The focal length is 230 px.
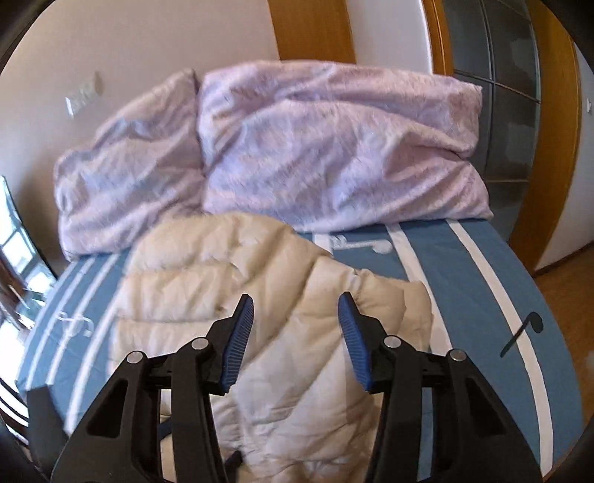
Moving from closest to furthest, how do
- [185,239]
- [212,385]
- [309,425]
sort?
[212,385]
[309,425]
[185,239]

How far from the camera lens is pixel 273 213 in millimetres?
396

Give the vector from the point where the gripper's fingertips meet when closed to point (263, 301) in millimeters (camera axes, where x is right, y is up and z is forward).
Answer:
(-21, 1, 3)

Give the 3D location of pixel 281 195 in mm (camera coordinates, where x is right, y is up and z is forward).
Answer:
(-25, 77, 378)

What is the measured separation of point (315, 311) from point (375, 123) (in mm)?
294

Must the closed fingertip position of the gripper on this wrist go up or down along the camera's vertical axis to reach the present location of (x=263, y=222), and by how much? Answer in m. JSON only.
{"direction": "up", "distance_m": 0.051}

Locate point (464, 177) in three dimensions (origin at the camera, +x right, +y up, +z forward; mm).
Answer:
(315, 120, 331)

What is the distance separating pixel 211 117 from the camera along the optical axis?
0.34 meters

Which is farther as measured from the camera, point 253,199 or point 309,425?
point 253,199

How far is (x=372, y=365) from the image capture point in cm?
6.7

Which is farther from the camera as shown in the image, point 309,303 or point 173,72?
point 173,72

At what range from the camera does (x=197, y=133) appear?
1.309 feet

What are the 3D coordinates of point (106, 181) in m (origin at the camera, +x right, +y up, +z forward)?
(-0.463, 0.146, 0.399)

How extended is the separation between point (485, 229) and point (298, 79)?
43.9cm

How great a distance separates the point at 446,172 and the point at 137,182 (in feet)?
2.00

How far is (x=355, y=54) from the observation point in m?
0.35

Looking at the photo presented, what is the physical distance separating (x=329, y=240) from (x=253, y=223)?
0.23m

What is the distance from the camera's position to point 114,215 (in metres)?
0.44

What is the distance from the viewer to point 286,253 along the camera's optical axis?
15.4cm

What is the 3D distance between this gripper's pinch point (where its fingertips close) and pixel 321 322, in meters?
0.02

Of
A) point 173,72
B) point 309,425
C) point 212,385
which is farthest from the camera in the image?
point 173,72

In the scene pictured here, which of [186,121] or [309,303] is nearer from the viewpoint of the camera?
[309,303]

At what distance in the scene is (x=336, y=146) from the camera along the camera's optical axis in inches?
12.63

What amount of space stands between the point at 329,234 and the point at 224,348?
1.094 ft

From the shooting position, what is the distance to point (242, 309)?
0.328 feet

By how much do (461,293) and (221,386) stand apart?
0.32 meters

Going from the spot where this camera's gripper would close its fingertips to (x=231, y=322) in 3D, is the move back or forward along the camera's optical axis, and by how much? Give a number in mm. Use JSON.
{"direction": "back", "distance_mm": 40}
